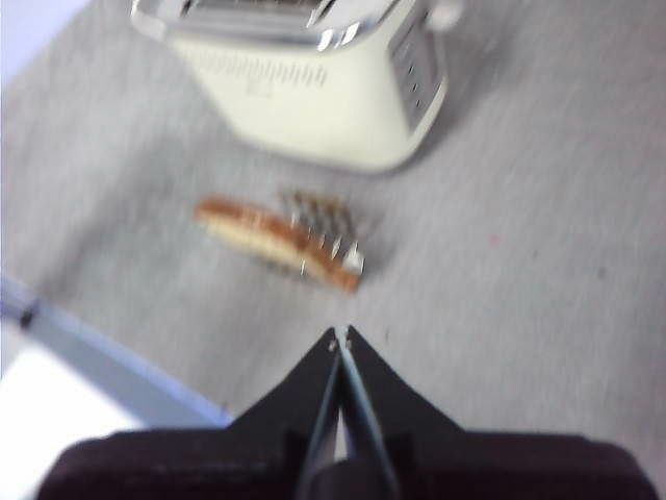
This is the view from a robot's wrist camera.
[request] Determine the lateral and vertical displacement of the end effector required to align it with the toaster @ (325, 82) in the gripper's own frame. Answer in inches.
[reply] left 0.5 inches; up 2.3 inches
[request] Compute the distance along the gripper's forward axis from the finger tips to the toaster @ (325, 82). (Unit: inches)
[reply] 12.3 inches
